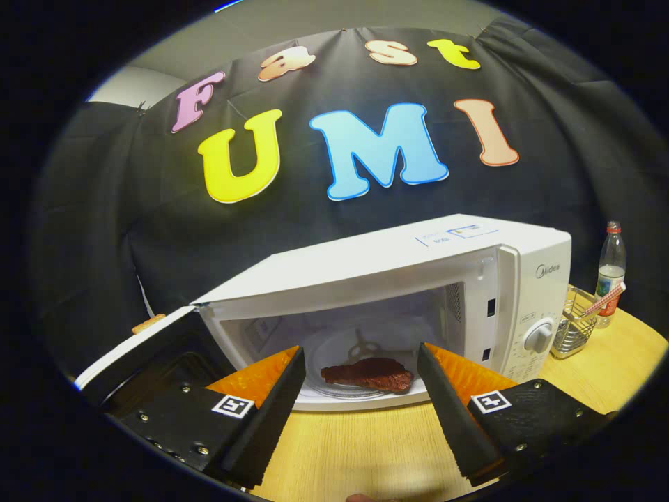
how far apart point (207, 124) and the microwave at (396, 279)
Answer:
34.5 in
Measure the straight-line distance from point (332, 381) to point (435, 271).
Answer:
9.1 in
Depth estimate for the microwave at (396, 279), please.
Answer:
6.3 in
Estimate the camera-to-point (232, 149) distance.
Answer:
23.7 in
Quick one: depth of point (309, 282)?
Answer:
6.8 in
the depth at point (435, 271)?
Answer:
6.1 in
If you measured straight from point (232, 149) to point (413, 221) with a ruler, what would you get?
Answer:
23.8 in
